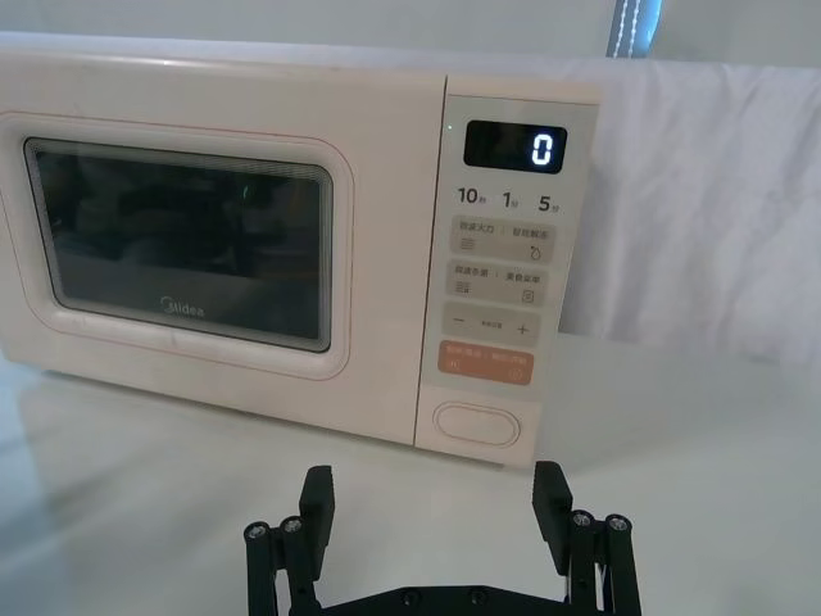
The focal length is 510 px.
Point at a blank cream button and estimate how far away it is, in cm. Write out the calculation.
Location: (477, 425)
Edges: (432, 416), (520, 431)
Size in the image = sqrt((520 - 432)^2 + (431 - 416)^2) = 89 px
Real size: about 5.9 cm
Distance from the camera = focal length * real size / size in the image = 510 * 5.9 / 89 = 33.8 cm
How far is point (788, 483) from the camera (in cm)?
37.5
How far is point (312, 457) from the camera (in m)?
0.356
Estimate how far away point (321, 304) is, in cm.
33.7
